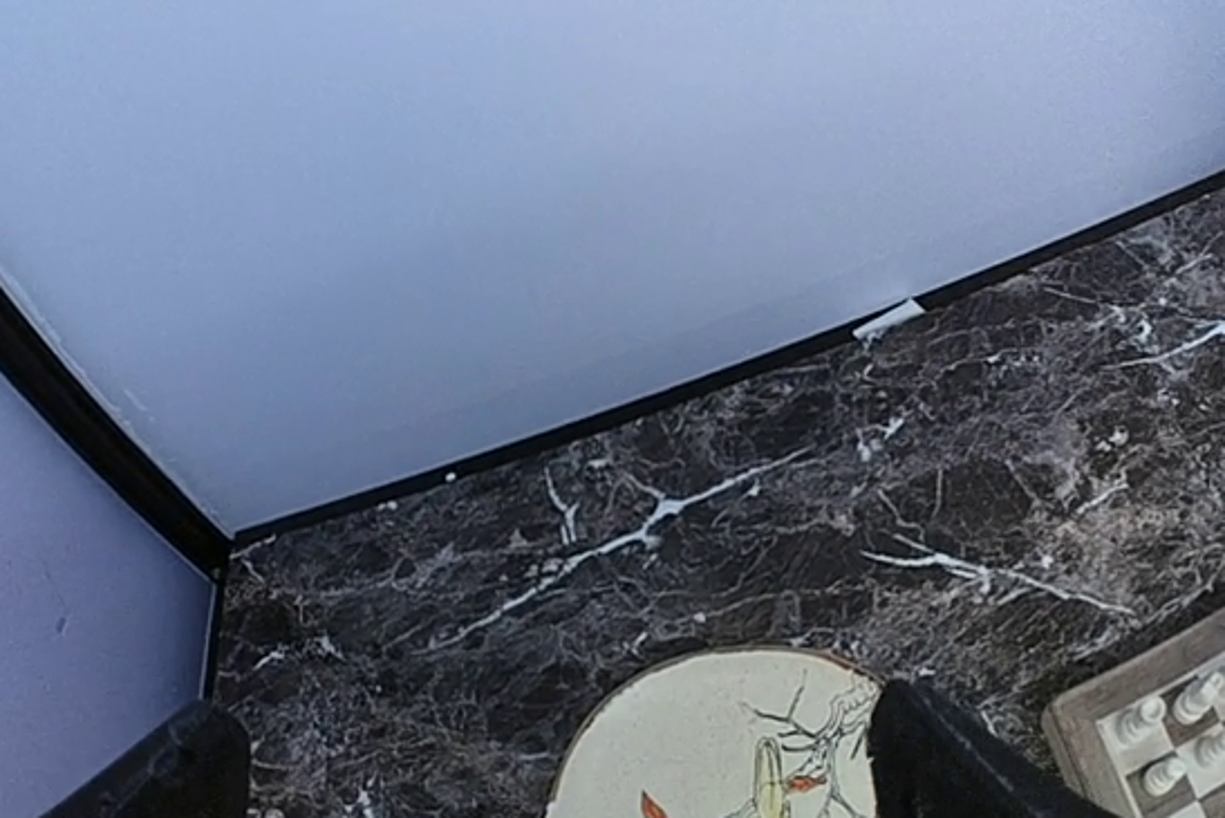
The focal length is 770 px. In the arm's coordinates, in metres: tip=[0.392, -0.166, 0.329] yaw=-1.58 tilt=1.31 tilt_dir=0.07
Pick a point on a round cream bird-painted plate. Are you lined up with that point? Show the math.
Round cream bird-painted plate: pixel (724, 763)
Spot straight below the gripper: below the picture
Error right in the picture ≈ -0.002 m
Error up in the picture ≈ 0.094 m
Picture right, in the arm's axes = (cos(yaw), sin(yaw)) = (cos(-1.58), sin(-1.58)) = (-0.009, -1.000)
Picture up, in the arm's axes = (-sin(yaw), cos(yaw)) = (1.000, -0.009)
Move = error right · picture right + error up · picture up = -0.002 · (-0.009, -1.000) + 0.094 · (1.000, -0.009) = (0.094, 0.001) m
Goal = tip + move = (0.392, -0.166) + (0.094, 0.001) = (0.486, -0.165) m
Distance to move = √(0.094² + 0.001²) = 0.094 m
Lined up (within 0.02 m)? 0.094 ≥ 0.02, so no
